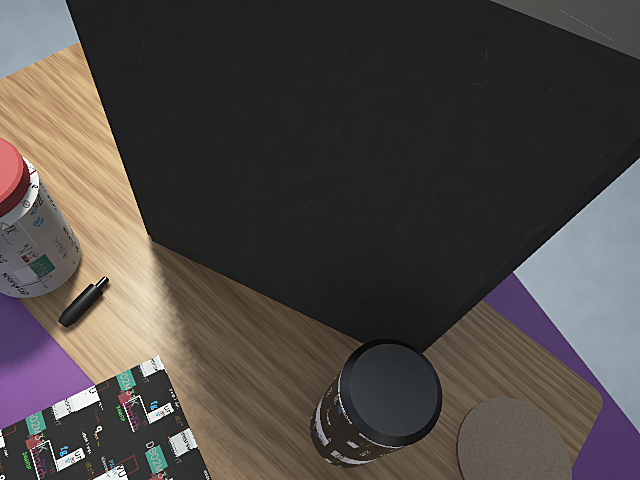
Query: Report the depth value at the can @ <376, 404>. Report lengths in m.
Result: 0.230 metres
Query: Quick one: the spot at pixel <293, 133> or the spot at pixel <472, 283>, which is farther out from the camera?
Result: the spot at pixel <472, 283>
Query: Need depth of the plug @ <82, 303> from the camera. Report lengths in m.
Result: 0.358 metres
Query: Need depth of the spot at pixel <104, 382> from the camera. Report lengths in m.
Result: 0.331 metres
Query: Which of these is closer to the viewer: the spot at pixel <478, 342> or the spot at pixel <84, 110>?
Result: the spot at pixel <478, 342>
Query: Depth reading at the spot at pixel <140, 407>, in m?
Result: 0.327 metres
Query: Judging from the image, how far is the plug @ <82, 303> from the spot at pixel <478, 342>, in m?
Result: 0.318 metres
